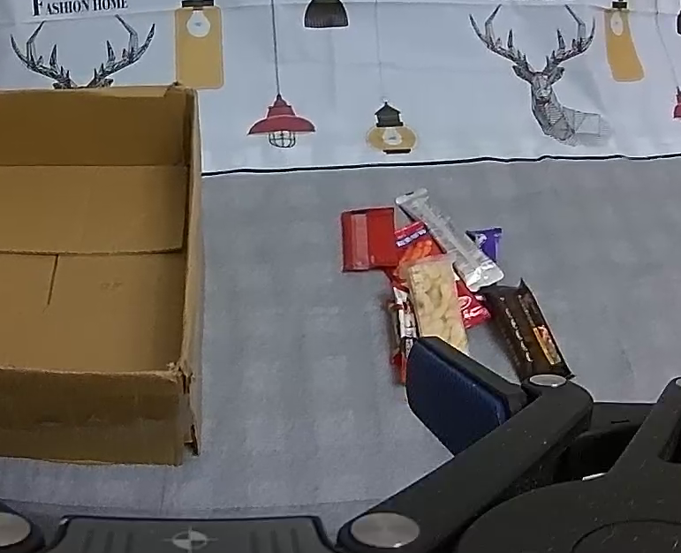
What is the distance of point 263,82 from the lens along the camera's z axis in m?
0.796

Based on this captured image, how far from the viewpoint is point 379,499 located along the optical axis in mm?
520

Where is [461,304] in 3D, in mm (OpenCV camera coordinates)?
(117, 28, 632)

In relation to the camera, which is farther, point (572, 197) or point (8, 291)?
point (572, 197)

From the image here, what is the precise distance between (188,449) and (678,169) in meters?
0.715

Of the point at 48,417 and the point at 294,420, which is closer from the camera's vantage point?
the point at 48,417

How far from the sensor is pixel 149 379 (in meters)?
0.434

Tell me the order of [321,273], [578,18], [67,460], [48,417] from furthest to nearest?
[578,18]
[321,273]
[67,460]
[48,417]

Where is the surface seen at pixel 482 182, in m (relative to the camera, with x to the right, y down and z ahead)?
(0.171, -0.107, 0.768)

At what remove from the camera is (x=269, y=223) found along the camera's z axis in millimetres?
701

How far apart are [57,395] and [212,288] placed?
22.8 centimetres

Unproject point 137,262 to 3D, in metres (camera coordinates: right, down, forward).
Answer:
(-0.194, -0.012, 0.613)

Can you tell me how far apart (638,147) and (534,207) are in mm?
226

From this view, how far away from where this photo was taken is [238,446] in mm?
537

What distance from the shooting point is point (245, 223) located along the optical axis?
69.8 cm

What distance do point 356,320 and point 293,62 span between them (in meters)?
0.360

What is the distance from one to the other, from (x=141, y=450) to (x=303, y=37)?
1.795ft

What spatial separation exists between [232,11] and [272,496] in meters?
0.587

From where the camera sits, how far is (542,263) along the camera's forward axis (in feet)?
2.275

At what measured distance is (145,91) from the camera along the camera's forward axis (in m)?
0.629

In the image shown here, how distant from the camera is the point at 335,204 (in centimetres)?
72.7

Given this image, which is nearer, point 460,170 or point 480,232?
point 480,232

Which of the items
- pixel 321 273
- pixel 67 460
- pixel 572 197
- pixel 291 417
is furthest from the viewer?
pixel 572 197
